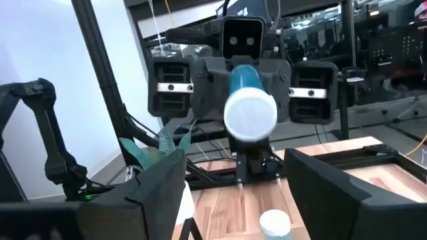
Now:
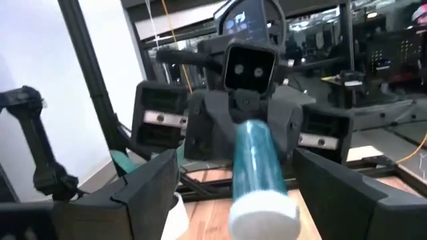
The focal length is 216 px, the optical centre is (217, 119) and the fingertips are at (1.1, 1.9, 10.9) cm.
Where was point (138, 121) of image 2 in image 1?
[152, 91]
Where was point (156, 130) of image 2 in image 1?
[168, 101]
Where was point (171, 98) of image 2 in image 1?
[178, 72]
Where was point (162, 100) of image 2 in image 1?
[171, 74]
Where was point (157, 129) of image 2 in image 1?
[169, 100]
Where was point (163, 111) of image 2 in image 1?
[172, 82]
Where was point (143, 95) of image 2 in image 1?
[155, 69]
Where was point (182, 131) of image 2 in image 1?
[190, 96]
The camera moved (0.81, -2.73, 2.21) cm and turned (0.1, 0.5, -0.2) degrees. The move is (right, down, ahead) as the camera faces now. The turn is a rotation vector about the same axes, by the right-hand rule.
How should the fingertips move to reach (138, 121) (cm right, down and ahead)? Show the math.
In image 1: (152, 91)
Lens distortion: small
Corrected for the turn = (152, 91) rotated by (-0.1, -0.5, 0.2) degrees = (150, 91)
Disparity in y = 91 - 121 = -30 px
Pixels from centre = 91 - 119 = -28 px
Depth = (focal length * move down - pixels from centre * move ahead) / disparity = (216 * (-2.73) - (-28) * 2.21) / (-30) = (-589.68 - (-61.88)) / (-30) = -527.8 / (-30) = 17.6 cm
Right of the camera = (x - centre x) * depth / focal length = (138 - 217) * 17.6 / 216 = -6.4 cm
Down from the camera = (y - centre y) * depth / focal length = (121 - 119) * 17.6 / 216 = 0.2 cm
Offset = (right, down, depth) - fingertips = (-6.4, 0.2, 17.6) - (1.1, 1.9, 10.9) = (-7.5, -1.7, 6.7) cm
Is that point where the fingertips would close? no
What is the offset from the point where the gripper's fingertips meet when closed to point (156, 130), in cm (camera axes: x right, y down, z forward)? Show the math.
In image 1: (168, 101)
Lens distortion: small
Corrected for the turn = (168, 101) rotated by (-0.1, -0.5, 0.2) degrees = (166, 101)
Disparity in y = 101 - 130 = -29 px
Pixels from centre = 101 - 119 = -18 px
Depth = (focal length * move down - pixels from centre * move ahead) / disparity = (216 * (-2.73) - (-18) * 2.21) / (-29) = (-589.68 - (-39.78)) / (-29) = -549.9 / (-29) = 19.0 cm
Right of the camera = (x - centre x) * depth / focal length = (156 - 217) * 19.0 / 216 = -5.4 cm
Down from the camera = (y - centre y) * depth / focal length = (130 - 119) * 19.0 / 216 = 1.0 cm
Offset = (right, down, depth) - fingertips = (-5.4, 1.0, 19.0) - (1.1, 1.9, 10.9) = (-6.5, -0.9, 8.1) cm
Is that point where the fingertips would close? no
